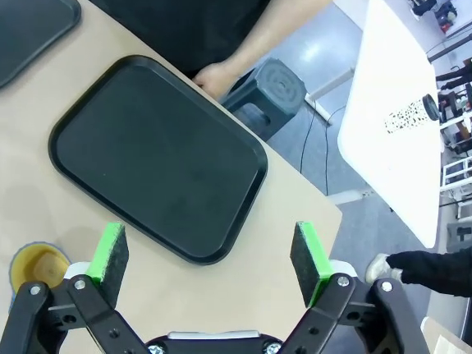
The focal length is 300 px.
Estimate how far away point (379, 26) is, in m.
1.084
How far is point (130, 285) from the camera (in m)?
0.405
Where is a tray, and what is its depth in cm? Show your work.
Position in the image: (142, 142)
Endpoints: (81, 96), (244, 219)
Size in pixels = √((244 − 81)² + (219 − 96)²) = 204 px
True size ≈ 34.6 cm
Depth = focal length × true size ÷ size in pixels = 300 × 34.6 ÷ 204 = 50.9 cm
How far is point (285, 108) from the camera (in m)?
1.317
